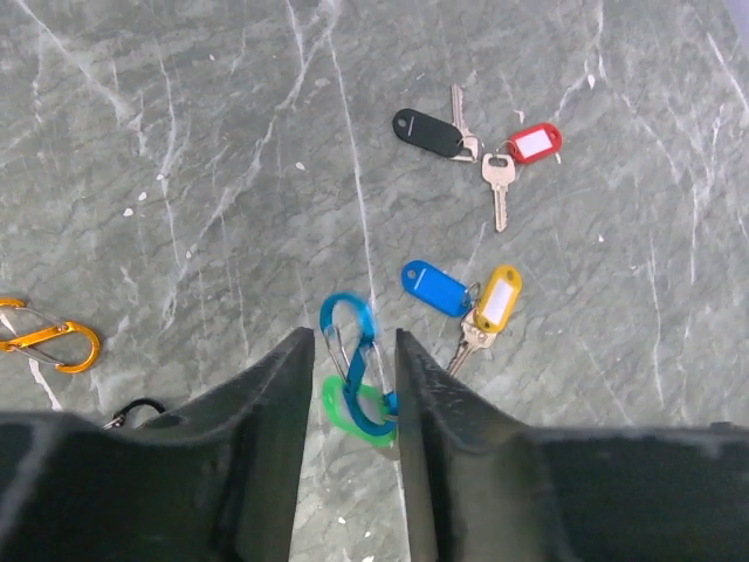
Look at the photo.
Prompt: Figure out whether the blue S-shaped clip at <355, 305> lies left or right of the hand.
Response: left

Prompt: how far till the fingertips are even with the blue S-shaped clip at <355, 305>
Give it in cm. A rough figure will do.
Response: 8cm

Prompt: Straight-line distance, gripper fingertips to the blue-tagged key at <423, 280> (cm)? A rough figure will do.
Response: 13cm

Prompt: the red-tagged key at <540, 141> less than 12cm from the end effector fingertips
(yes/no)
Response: no

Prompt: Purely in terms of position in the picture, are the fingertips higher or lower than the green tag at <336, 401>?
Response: higher

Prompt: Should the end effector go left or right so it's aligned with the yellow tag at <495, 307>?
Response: right

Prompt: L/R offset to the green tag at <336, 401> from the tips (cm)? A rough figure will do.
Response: left by 2cm

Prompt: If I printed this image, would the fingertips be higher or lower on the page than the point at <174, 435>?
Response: higher

